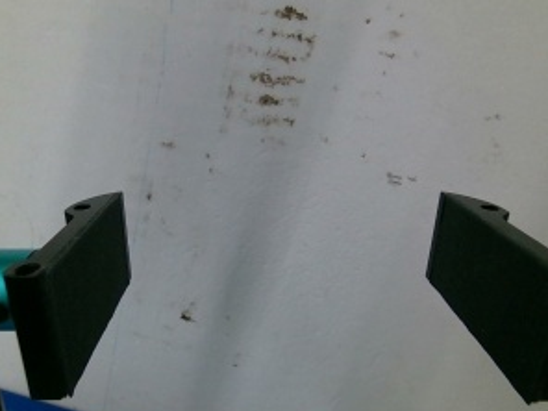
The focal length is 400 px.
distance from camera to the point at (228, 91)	216 millimetres
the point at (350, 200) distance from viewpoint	227 millimetres
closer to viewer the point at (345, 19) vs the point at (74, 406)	the point at (345, 19)
